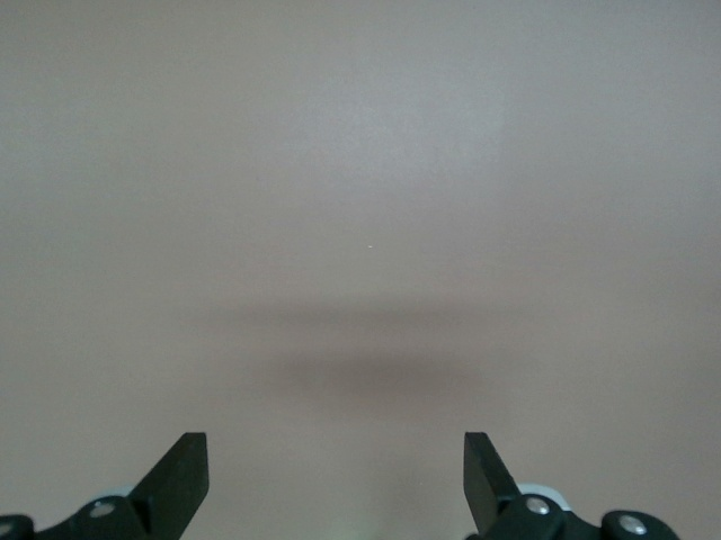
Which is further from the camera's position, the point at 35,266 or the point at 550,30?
the point at 35,266

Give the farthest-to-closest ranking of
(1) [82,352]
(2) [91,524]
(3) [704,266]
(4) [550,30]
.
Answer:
(1) [82,352], (3) [704,266], (4) [550,30], (2) [91,524]

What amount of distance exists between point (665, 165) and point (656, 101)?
0.267ft

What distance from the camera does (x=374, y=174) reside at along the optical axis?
571 mm

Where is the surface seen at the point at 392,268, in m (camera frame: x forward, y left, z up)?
(0.591, -0.038, 0.009)

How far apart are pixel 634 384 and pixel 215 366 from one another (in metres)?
0.592

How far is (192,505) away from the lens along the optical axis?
13.7cm

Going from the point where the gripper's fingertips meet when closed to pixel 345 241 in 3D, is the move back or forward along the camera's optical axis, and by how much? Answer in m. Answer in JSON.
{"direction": "forward", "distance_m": 0.422}

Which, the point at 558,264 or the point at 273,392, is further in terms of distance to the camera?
the point at 273,392

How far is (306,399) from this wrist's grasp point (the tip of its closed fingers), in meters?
0.481

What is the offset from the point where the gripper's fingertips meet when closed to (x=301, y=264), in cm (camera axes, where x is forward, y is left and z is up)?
(42.9, 7.5, 7.6)

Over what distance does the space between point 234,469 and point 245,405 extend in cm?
10.5

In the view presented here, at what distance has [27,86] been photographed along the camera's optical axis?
565mm

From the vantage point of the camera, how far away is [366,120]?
0.561m

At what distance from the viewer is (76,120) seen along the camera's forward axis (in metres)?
0.571

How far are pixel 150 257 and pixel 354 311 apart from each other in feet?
0.953

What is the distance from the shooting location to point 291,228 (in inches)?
23.06

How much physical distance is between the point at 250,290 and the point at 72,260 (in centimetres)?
25.2

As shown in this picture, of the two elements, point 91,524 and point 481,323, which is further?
point 481,323

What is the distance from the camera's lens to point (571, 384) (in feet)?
2.002

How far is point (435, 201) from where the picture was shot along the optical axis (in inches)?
22.63

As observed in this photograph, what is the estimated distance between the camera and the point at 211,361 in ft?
2.036

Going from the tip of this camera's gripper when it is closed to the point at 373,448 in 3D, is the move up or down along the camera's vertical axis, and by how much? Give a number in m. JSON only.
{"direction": "down", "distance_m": 0.191}

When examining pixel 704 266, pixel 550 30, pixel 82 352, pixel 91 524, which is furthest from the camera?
pixel 82 352

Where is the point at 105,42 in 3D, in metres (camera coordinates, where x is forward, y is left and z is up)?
(0.554, 0.331, 0.298)

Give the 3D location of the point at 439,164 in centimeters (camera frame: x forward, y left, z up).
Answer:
(56.7, -9.8, 14.3)

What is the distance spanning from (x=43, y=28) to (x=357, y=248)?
488 millimetres
